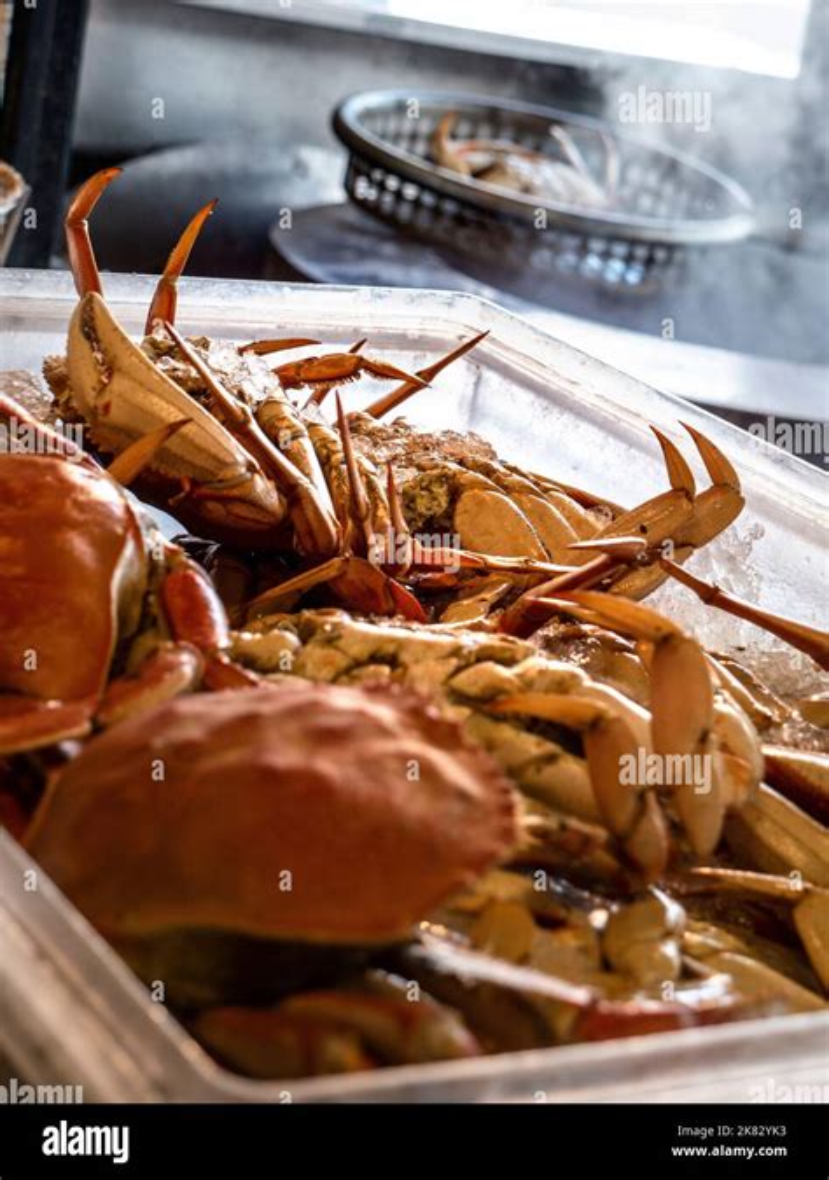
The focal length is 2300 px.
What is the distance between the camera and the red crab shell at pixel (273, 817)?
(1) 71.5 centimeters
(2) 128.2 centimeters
1

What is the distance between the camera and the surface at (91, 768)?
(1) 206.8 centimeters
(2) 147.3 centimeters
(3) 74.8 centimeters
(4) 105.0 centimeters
3

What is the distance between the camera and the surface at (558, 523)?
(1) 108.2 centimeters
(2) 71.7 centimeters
1

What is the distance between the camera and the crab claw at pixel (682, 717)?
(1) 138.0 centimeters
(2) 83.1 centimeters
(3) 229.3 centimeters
2

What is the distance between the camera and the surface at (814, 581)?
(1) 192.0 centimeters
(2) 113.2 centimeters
2

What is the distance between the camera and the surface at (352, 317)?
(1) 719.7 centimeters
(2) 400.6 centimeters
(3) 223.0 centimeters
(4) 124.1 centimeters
4

